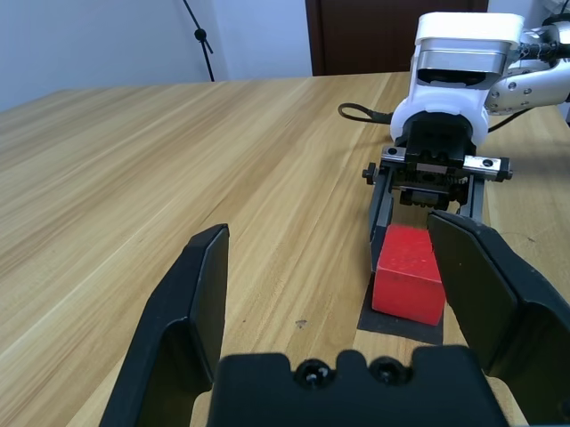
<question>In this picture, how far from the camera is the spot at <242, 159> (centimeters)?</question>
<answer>43.3 centimeters</answer>
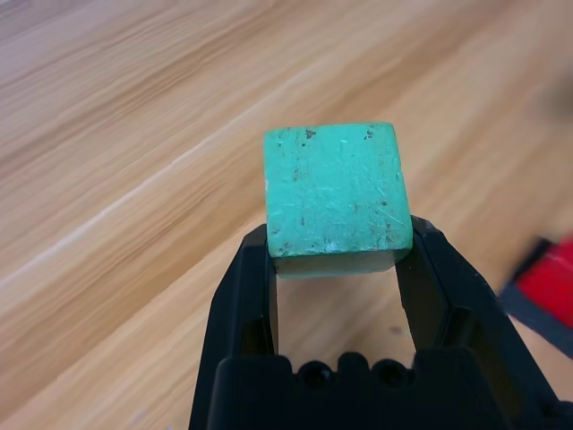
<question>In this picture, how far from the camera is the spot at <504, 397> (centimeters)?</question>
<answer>6.7 centimeters</answer>
